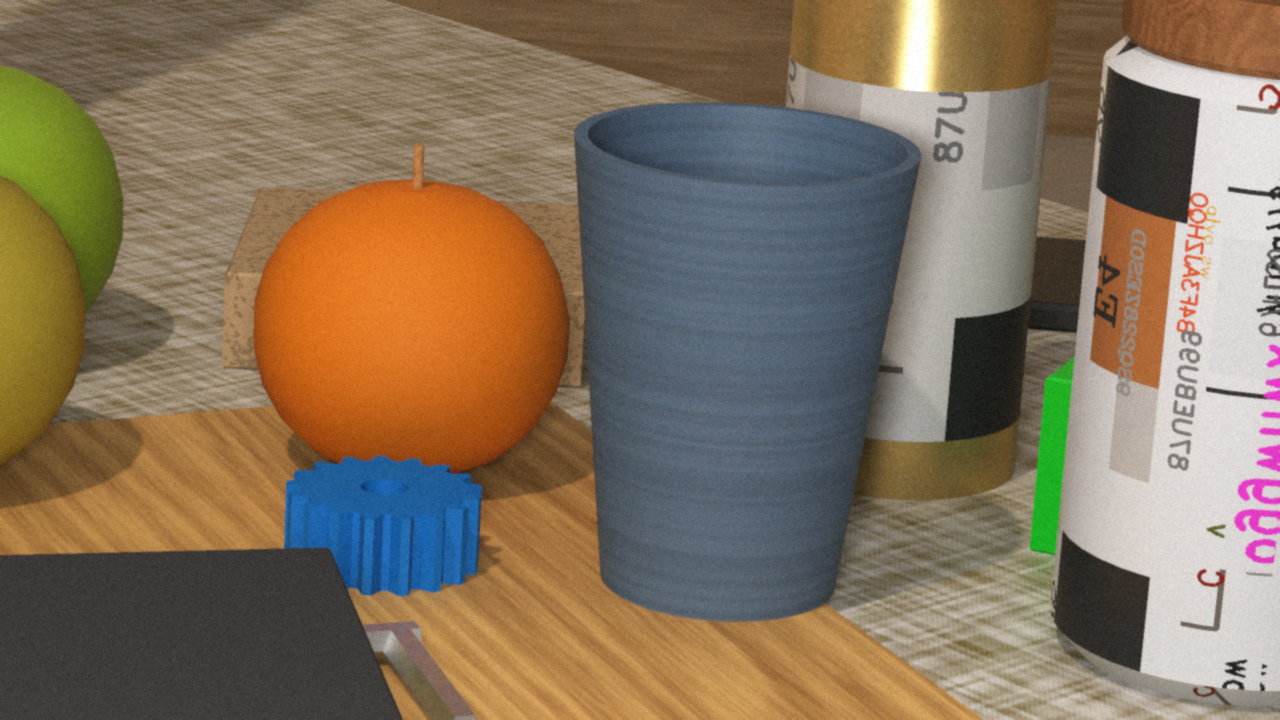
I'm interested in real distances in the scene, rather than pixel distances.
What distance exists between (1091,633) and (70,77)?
594mm

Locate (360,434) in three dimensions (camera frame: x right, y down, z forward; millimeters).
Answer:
(-65, 17, 849)

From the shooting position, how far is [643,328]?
779 mm

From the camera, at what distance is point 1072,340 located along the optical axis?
3.390 ft

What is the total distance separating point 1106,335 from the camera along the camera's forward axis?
76.8 cm

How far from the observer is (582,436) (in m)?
0.916

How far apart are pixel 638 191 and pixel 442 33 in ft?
2.043

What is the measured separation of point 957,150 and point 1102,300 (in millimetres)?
107

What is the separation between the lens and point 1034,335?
1036 mm

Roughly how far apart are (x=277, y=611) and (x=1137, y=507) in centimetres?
20.6

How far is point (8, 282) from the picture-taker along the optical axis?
821mm

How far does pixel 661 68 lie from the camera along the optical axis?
13.374 ft

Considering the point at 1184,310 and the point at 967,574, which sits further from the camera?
the point at 967,574

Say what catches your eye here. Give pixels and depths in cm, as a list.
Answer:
- gear (387, 522): 80.0 cm

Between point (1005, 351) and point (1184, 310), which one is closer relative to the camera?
point (1184, 310)

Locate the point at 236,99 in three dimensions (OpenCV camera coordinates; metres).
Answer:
(-0.138, -0.089, 1.256)

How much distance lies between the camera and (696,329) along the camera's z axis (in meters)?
0.773

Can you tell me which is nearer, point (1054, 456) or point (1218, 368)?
point (1218, 368)
